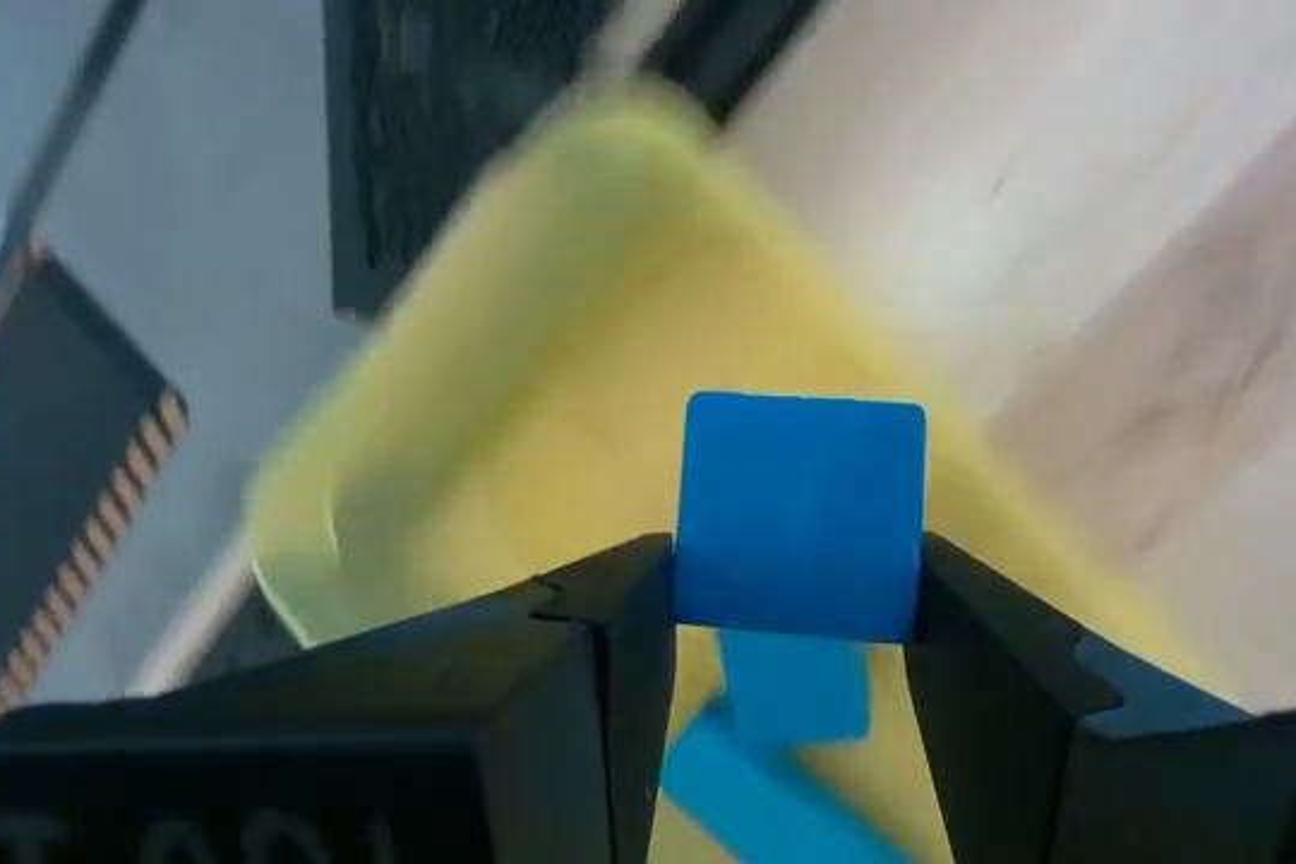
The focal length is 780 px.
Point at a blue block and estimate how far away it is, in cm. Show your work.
Location: (805, 466)
Endpoints: (679, 506), (923, 525)
Span in the image = sqrt((923 - 679)^2 + (525 - 506)^2) = 245 px
True span: about 3.0 cm
Distance from the camera = focal length * true span / span in the image = 780 * 3.0 / 245 = 9.6 cm
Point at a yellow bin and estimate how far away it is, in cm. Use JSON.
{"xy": [622, 289], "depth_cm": 19.9}
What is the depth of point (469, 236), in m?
0.141
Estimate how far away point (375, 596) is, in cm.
18.9
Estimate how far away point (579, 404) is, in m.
0.211
